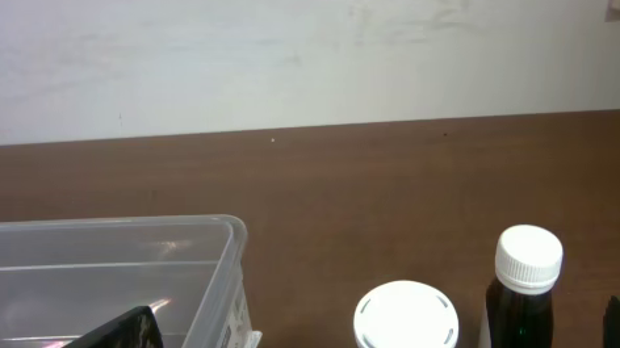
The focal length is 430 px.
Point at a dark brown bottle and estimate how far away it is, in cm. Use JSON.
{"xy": [518, 318], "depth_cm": 20.8}
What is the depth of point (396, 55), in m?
0.582
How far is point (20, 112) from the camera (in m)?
0.609
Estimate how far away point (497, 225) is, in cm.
39.7
